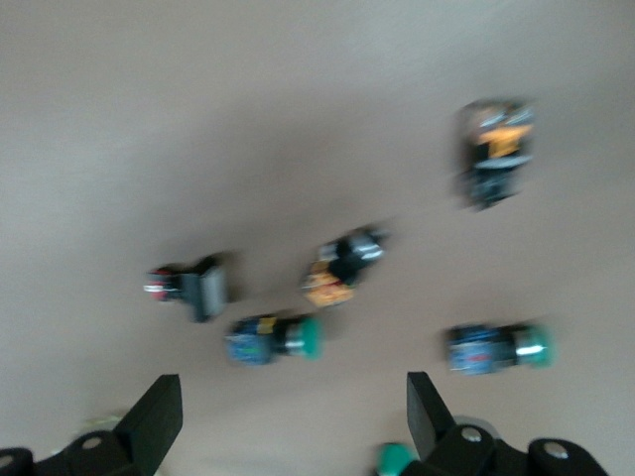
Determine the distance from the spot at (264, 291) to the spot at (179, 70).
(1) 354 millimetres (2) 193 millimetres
(2)
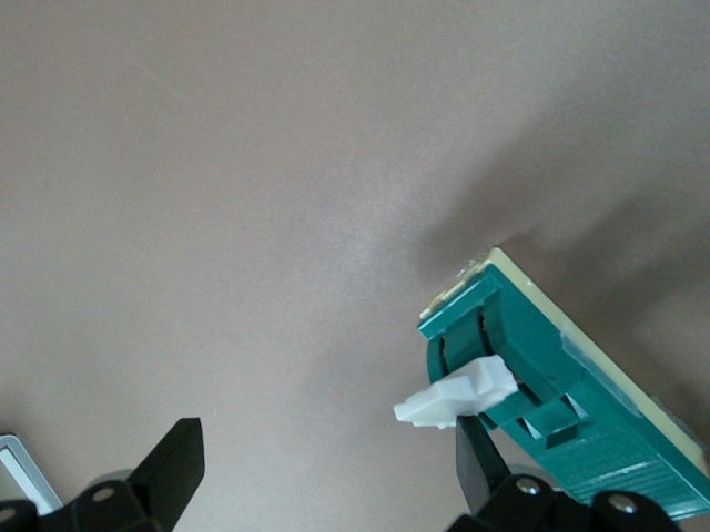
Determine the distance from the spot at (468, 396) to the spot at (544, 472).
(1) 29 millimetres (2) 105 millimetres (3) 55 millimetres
(2)
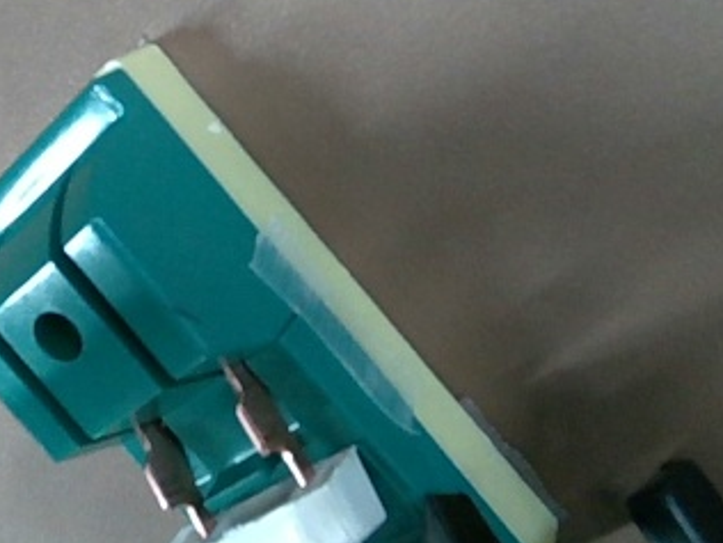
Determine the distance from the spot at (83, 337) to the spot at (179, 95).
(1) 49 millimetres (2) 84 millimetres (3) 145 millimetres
(1)
